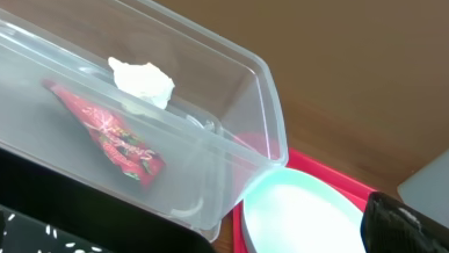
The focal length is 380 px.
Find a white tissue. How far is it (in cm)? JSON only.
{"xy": [142, 81], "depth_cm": 37.7}
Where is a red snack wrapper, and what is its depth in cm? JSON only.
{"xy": [131, 157], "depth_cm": 27.8}
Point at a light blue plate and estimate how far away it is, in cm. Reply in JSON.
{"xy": [299, 217], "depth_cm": 38.4}
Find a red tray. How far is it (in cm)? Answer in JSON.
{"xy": [356, 192], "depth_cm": 47.7}
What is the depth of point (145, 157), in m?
0.275
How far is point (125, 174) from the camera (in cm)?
28.5
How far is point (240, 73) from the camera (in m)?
0.418
